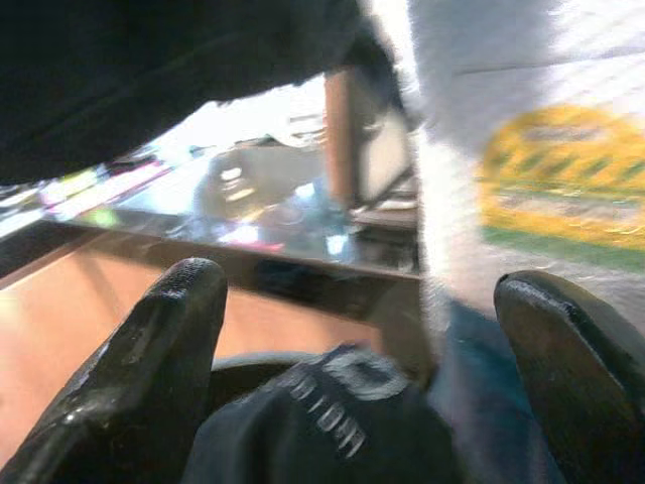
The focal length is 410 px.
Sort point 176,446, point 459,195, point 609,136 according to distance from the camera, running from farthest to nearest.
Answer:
point 459,195 → point 609,136 → point 176,446

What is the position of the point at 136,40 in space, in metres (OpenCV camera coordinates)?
(-0.058, -0.061, 0.125)

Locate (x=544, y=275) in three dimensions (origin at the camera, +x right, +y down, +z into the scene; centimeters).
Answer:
(4.9, 0.8, 9.2)

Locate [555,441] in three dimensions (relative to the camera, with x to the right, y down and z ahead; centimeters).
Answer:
(4.4, 3.8, 7.9)

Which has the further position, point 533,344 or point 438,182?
point 438,182

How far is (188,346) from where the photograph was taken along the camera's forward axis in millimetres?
75

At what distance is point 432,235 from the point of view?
0.321 m

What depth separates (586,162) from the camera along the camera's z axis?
199mm

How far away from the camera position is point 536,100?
7.86 inches

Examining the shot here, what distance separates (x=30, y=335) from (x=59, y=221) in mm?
277

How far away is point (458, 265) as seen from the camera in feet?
0.986

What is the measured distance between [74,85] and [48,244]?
1.034 metres

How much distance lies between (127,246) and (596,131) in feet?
2.889

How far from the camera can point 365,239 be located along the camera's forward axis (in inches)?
22.27

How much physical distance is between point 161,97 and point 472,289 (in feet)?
0.793

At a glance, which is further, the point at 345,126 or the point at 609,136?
the point at 345,126

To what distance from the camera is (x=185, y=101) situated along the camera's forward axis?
146mm

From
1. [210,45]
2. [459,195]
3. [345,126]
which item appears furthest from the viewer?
[345,126]

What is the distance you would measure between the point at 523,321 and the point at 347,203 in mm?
373

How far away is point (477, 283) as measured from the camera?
0.291 m

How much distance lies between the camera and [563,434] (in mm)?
76

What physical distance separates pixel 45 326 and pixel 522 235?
1100 millimetres

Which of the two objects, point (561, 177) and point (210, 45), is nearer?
point (210, 45)
